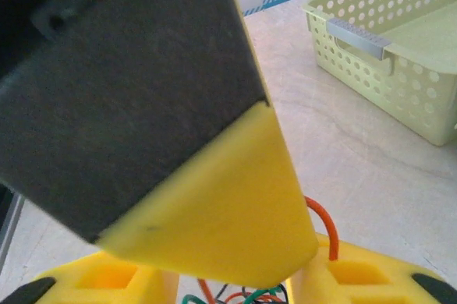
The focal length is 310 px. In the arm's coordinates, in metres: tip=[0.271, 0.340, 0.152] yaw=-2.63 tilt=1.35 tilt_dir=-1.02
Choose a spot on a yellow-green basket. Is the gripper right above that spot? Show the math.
Yellow-green basket: at (402, 58)
Going straight down, the gripper lands at: (230, 244)
Gap right in the image ≈ 0.131 m
Gap up in the image ≈ 0.174 m
Image right, in the arm's axes = (cos(yaw), sin(yaw)) = (cos(-2.63), sin(-2.63)) = (-0.872, -0.490)
Image up, in the arm's axes = (-sin(yaw), cos(yaw)) = (0.490, -0.872)
Move = gap right * image right + gap up * image up = 0.131 * (-0.872, -0.490) + 0.174 * (0.490, -0.872) = (-0.029, -0.216) m
New position = tip + move = (0.271, 0.340) + (-0.029, -0.216) = (0.242, 0.124) m
Distance to move = sqrt((-0.029)^2 + (-0.216)^2) = 0.218 m
Lined up (within 0.02 m)? 0.218 >= 0.02, so no
